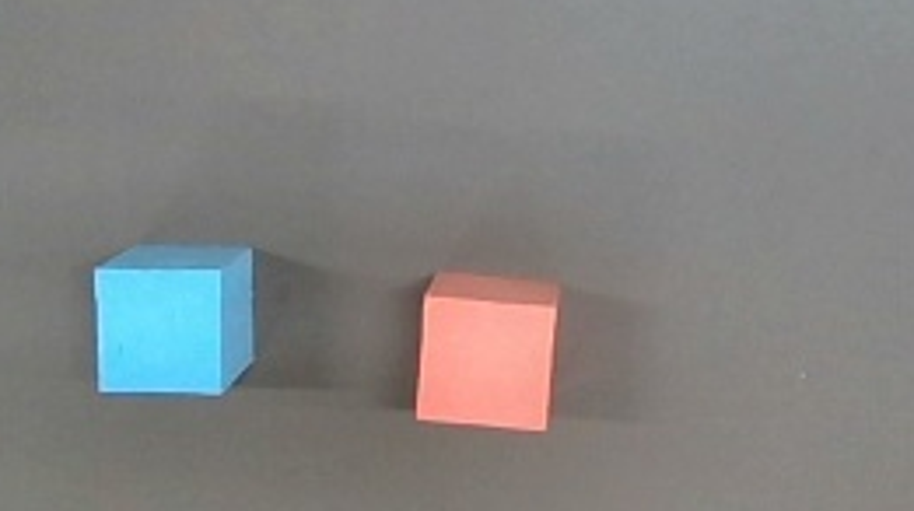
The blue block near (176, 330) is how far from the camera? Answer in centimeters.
The depth is 62.6 centimeters.
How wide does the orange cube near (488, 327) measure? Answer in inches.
2.4 inches wide.
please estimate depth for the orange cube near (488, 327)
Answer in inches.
The orange cube near (488, 327) sits about 24.8 inches away.
